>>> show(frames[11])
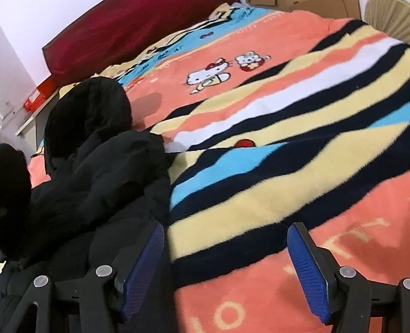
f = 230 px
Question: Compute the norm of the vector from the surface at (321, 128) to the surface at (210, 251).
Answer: 21.3 cm.

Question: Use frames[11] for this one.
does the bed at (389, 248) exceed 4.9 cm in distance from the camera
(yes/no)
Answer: Yes.

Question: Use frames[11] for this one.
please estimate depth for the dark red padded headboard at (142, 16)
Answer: 127.6 cm.

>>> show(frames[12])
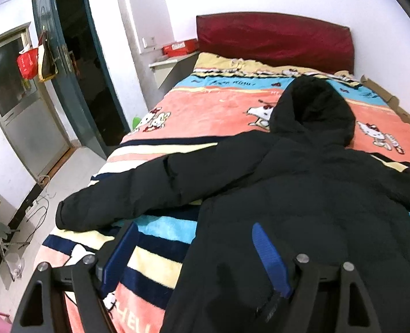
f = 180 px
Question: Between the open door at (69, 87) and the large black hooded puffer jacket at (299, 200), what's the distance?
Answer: 149.0 cm.

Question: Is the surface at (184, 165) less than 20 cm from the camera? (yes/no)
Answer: No.

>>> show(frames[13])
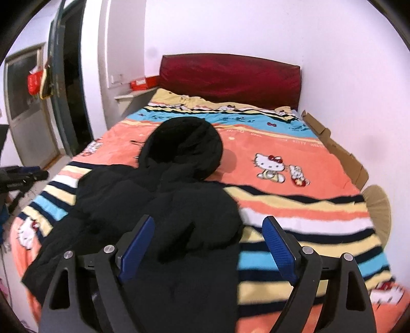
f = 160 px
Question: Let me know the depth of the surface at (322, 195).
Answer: 48.0 cm.

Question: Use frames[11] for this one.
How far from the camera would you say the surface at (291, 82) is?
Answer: 38.1 cm.

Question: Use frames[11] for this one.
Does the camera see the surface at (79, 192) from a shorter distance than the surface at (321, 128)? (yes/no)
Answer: No.

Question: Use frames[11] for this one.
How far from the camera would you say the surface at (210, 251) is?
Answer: 20.5 cm.

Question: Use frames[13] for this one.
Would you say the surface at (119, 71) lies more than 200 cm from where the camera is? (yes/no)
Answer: No.

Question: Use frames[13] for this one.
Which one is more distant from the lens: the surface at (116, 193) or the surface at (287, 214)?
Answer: The surface at (287, 214).

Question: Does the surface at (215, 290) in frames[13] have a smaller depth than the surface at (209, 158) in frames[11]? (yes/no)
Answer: Yes.

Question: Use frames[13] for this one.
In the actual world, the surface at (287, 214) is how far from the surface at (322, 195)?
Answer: 19.8 cm.

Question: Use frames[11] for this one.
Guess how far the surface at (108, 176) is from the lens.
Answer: 31.0 cm.

